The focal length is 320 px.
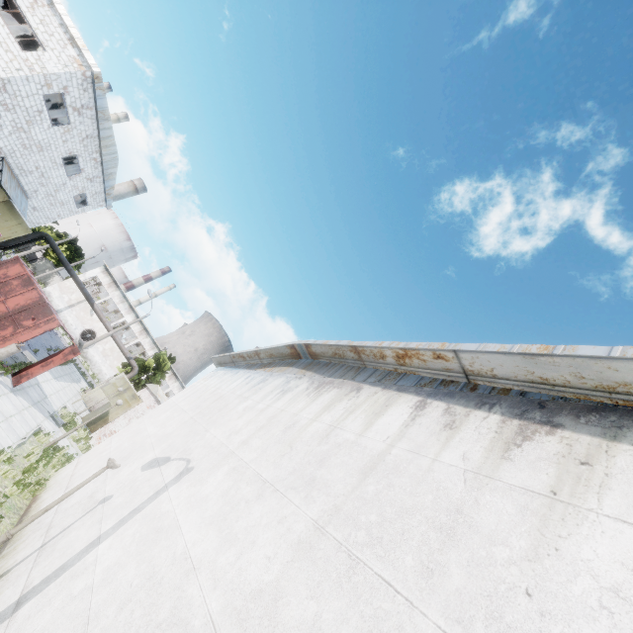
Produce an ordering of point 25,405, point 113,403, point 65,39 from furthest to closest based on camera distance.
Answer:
point 113,403 > point 65,39 > point 25,405

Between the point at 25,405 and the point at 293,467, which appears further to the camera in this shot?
the point at 25,405

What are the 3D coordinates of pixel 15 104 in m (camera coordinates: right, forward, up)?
(-16.24, 17.06, 11.44)

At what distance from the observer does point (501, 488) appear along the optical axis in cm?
307

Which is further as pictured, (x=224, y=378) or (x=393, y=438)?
(x=224, y=378)

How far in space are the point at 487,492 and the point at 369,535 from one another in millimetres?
1269

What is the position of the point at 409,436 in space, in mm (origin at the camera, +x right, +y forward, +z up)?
(1295, 4387, -1666)

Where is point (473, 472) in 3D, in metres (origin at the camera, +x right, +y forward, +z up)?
(1.68, 3.38, -1.66)

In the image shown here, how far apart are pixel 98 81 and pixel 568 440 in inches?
1007

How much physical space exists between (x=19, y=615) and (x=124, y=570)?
2056 mm

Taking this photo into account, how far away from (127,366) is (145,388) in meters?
5.18

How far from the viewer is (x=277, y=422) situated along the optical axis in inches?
271

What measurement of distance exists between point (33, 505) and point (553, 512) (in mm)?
14051

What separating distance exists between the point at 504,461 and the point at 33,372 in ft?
68.2

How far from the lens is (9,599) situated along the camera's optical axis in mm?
5617

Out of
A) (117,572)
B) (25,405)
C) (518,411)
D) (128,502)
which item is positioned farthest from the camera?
(25,405)

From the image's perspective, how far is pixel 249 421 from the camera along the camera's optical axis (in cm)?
771

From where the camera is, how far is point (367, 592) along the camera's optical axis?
2.79 metres

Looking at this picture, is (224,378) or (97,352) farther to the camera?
(97,352)

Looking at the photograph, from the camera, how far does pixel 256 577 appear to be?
351 centimetres

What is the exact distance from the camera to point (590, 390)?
342 cm

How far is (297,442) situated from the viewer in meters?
5.72

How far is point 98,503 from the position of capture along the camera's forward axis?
7641 millimetres
